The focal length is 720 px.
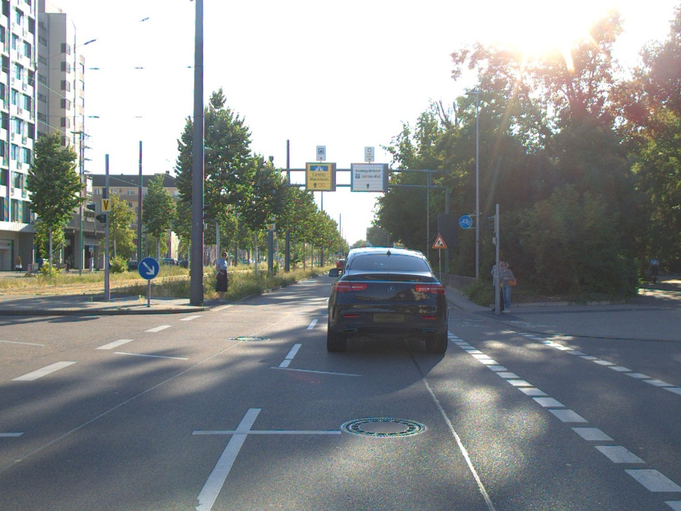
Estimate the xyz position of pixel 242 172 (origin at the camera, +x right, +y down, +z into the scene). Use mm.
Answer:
(-3910, -3163, 28965)

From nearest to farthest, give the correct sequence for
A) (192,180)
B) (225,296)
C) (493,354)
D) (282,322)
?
(493,354), (282,322), (225,296), (192,180)

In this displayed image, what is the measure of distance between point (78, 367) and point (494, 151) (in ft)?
94.2

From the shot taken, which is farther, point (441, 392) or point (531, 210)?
point (531, 210)

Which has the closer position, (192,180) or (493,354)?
(493,354)

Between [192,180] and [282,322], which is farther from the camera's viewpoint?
[192,180]

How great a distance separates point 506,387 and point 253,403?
10.1 ft

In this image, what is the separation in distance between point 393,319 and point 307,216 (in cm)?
4921

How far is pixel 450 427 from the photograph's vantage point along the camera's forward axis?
6.43 m

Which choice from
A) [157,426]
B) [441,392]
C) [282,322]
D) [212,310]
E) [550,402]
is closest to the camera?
[157,426]

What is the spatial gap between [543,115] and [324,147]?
1383cm

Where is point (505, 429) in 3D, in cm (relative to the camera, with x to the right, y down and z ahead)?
(149, 150, 643)

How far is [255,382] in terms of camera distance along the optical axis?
8880mm

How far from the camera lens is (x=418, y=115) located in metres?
68.9

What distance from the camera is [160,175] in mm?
60254

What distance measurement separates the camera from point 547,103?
4468cm

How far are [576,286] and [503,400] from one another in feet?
68.1

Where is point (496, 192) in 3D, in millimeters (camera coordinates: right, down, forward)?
(7408, -2878, 33900)

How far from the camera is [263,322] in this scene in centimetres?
1761

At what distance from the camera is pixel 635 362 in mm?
10901

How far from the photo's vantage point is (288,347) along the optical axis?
12.5m

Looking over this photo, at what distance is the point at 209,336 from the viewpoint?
555 inches

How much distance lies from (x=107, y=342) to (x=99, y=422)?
653cm
